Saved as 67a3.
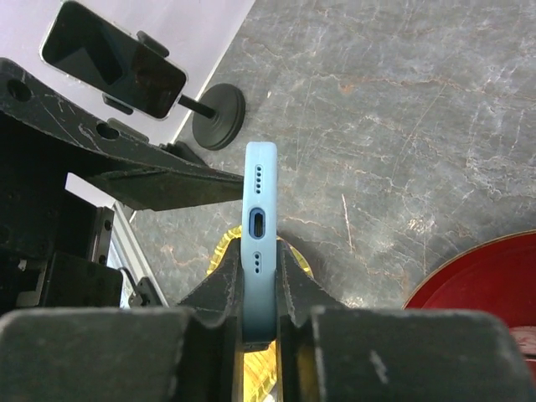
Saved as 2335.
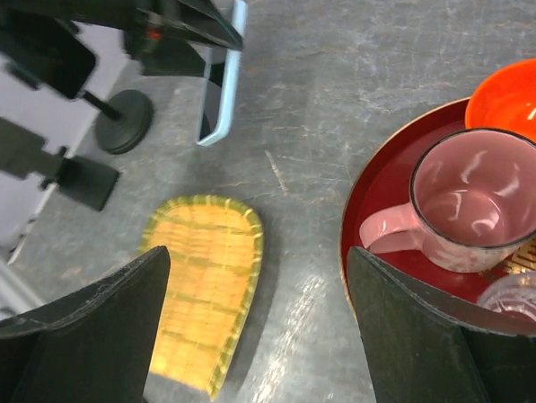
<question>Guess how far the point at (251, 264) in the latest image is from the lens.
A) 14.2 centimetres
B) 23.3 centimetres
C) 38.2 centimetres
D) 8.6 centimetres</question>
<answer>C) 38.2 centimetres</answer>
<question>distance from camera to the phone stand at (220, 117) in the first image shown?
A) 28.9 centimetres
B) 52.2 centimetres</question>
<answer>B) 52.2 centimetres</answer>
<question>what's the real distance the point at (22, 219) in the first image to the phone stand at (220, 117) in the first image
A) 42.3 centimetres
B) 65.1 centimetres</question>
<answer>A) 42.3 centimetres</answer>
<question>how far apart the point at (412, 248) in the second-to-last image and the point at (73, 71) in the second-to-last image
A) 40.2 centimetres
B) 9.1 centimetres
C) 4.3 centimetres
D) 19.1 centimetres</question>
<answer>A) 40.2 centimetres</answer>
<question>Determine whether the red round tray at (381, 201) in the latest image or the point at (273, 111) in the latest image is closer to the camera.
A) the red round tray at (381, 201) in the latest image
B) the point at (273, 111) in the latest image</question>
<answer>A) the red round tray at (381, 201) in the latest image</answer>
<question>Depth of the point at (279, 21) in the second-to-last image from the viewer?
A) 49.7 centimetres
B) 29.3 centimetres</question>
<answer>A) 49.7 centimetres</answer>
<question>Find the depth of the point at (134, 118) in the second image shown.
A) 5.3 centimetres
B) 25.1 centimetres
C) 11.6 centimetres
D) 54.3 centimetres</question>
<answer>D) 54.3 centimetres</answer>
